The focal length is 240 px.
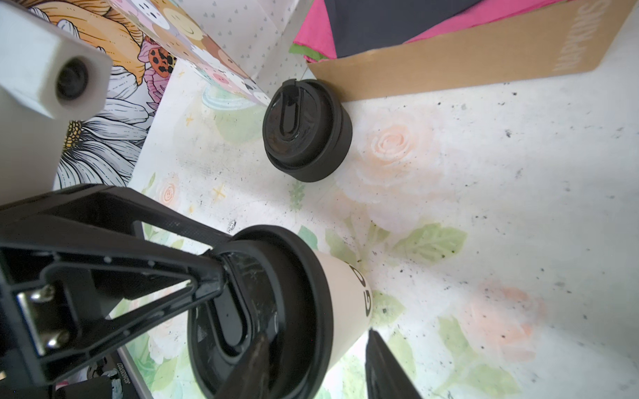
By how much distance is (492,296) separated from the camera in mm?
159

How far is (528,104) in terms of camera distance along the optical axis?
0.573ft

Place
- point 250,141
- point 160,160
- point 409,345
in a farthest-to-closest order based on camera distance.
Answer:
1. point 160,160
2. point 250,141
3. point 409,345

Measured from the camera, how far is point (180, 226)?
15.0cm

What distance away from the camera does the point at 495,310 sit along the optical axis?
15.6 centimetres

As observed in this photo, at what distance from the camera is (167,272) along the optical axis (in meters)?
0.12

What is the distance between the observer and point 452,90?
8.06 inches

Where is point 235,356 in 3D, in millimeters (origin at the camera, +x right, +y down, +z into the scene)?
(-42, 74, 116)

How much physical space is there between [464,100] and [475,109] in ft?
0.04

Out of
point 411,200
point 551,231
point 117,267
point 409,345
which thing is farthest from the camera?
point 411,200

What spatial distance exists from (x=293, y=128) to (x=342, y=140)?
49 millimetres

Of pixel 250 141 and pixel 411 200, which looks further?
pixel 250 141

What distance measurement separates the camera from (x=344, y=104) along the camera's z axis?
0.848ft

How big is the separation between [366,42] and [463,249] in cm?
17.4

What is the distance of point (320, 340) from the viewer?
0.10m

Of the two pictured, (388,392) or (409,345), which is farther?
(409,345)

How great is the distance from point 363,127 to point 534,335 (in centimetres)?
19.6

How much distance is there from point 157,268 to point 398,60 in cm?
20.9

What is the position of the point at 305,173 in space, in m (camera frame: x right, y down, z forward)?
(-0.014, -0.024, 0.235)

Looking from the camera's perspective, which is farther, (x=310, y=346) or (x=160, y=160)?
(x=160, y=160)

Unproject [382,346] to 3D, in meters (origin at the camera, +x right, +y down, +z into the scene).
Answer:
(0.022, 0.048, 0.080)

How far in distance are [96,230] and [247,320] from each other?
0.08m

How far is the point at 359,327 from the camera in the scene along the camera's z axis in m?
0.16
